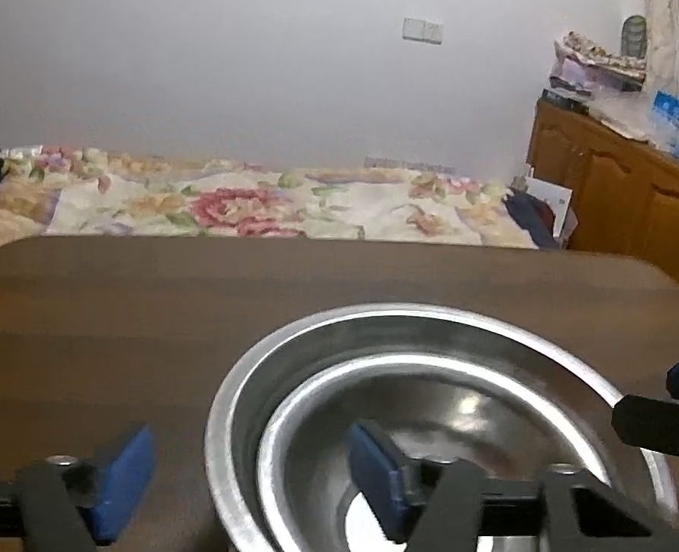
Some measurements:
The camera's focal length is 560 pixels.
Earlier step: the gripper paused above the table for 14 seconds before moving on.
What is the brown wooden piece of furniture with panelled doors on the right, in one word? Cabinet
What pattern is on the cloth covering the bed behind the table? Large flowers and leaves
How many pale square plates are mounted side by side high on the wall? There are two square plates on the wall.
I'd like to know which is nearer the camera: the point at <556, 93> or the dark wood-grain table seen at <175, 323>. The dark wood-grain table seen at <175, 323>.
How far is the point at <145, 230> from where the picture was taken? No need to be exact. Write numbers in words. Four feet.
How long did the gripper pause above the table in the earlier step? 14 seconds
